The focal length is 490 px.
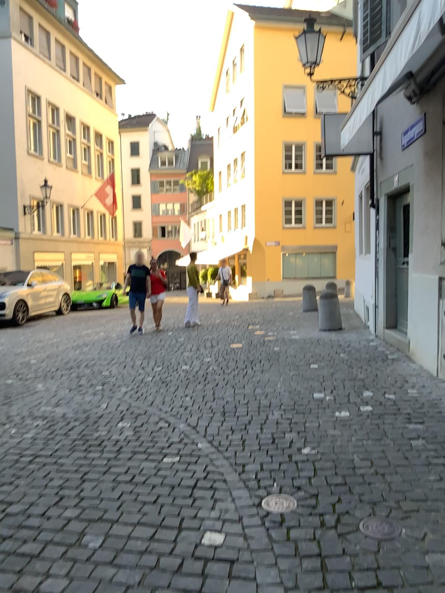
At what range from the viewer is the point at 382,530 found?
88.3 inches

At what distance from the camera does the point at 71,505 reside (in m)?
2.53

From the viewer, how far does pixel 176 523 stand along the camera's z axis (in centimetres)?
237

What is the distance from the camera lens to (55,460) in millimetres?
3098

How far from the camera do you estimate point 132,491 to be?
106 inches

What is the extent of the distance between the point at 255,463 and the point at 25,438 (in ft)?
5.48

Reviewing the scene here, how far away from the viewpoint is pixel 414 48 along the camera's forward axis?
2.68 m

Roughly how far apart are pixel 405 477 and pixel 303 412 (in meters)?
1.28

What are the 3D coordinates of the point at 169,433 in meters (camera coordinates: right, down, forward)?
(-0.38, 1.05, 3.61)

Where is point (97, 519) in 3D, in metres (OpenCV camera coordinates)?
(-0.60, 1.11, 2.40)

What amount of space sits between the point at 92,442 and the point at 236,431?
1.02 meters

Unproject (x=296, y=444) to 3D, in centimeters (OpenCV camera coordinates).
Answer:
(50, 104, 331)

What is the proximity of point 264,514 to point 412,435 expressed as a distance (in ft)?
4.55

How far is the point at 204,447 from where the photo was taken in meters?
3.34

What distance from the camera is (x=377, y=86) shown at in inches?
147

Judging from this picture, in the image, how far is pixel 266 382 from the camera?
4.95 m
